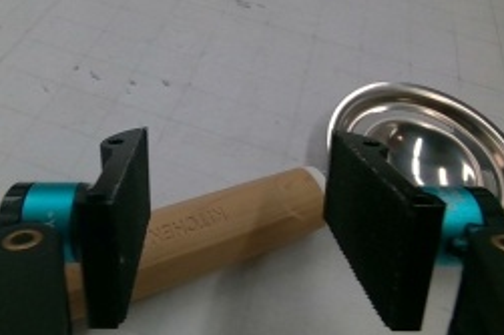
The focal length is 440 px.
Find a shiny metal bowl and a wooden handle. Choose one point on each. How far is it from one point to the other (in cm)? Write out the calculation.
Shiny metal bowl: at (448, 147), depth ≈ 17.2 cm
Wooden handle: at (229, 225), depth ≈ 12.7 cm
Difference in the image plane ≈ 9.3 cm
Depth difference = 17.2 - 12.7 = 4.5 cm
Distance = √(difference in the image plane² + depth difference²) = √(9.3² + 4.5²) = 10.3 cm
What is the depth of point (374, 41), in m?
0.221
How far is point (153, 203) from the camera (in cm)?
14.8
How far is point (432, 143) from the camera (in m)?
0.173
